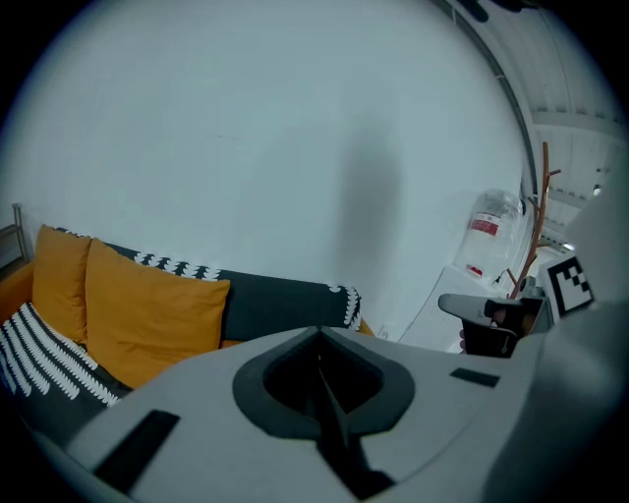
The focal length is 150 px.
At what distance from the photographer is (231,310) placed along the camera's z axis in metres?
0.38

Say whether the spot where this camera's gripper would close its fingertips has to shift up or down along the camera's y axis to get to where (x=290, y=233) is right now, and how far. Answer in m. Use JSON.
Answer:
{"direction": "up", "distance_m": 0.112}

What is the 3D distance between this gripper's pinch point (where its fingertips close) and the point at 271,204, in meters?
0.36

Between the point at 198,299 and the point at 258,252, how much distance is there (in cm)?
21.0

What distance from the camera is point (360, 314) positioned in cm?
51.4

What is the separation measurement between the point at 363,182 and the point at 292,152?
22.8 cm

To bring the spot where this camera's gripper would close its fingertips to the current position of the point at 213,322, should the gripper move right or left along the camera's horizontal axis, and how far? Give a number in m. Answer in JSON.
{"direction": "left", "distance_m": 0.261}

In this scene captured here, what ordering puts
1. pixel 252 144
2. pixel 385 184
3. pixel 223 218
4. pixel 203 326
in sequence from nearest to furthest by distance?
pixel 203 326 → pixel 252 144 → pixel 223 218 → pixel 385 184

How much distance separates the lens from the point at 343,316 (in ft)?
1.63

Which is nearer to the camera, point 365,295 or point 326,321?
point 326,321

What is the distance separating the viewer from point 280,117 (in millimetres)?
306

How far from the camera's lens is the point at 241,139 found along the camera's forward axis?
0.30 meters

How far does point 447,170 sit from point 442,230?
0.916 feet

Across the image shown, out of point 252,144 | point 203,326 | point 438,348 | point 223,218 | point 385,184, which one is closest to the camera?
point 203,326

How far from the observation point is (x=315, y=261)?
48.9 cm

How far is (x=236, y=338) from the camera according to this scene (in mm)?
378

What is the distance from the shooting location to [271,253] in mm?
441

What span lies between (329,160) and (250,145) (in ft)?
0.72

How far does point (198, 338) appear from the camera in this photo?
261mm

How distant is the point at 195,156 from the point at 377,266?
699 mm

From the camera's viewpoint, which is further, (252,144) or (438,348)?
(438,348)

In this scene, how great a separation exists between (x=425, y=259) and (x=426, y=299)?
0.999 ft

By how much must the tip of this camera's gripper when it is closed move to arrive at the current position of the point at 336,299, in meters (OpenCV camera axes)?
(0.054, 0.105, 0.383)

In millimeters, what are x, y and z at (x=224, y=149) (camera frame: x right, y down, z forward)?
(-244, -269, 302)

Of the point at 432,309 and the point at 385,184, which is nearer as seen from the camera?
the point at 385,184

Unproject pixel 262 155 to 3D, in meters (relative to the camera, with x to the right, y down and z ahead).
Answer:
(-0.146, -0.256, 0.335)

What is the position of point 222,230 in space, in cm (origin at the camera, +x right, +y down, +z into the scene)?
(-27.3, -6.5, 37.7)
